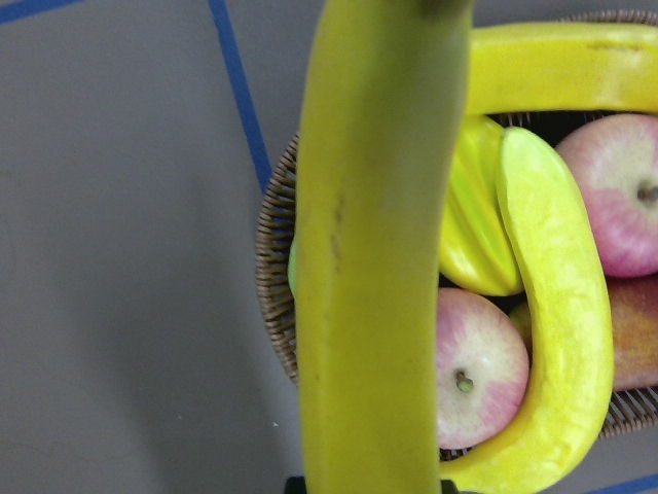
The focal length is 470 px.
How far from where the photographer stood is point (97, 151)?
0.320 m

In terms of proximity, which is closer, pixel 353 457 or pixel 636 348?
pixel 353 457

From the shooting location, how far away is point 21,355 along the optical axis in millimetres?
327

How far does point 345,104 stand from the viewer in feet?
0.416

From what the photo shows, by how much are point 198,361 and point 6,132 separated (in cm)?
20.2

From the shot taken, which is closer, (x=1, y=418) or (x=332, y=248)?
(x=332, y=248)

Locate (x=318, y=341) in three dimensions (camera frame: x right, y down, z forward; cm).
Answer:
(-0.3, 2.7, 13.2)

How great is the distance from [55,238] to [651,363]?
0.371 meters

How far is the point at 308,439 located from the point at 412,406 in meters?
0.032

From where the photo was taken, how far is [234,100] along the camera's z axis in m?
0.319

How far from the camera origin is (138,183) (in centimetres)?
32.1

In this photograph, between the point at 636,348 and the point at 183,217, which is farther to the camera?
the point at 183,217

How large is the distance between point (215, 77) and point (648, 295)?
0.945ft

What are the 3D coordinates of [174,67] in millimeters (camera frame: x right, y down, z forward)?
(-104, -119, 317)

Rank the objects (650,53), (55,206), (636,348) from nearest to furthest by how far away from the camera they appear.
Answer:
1. (650,53)
2. (636,348)
3. (55,206)

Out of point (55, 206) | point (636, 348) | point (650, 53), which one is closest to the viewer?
point (650, 53)

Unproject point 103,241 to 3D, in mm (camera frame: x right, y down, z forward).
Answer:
(-154, -3, 323)

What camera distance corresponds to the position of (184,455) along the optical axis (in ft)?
1.085

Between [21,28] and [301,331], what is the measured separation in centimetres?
31.4

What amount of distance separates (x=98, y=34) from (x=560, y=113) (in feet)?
0.961

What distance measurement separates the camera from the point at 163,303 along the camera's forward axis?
1.068 feet

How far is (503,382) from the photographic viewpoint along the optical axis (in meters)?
0.235

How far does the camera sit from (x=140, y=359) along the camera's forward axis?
0.328 metres
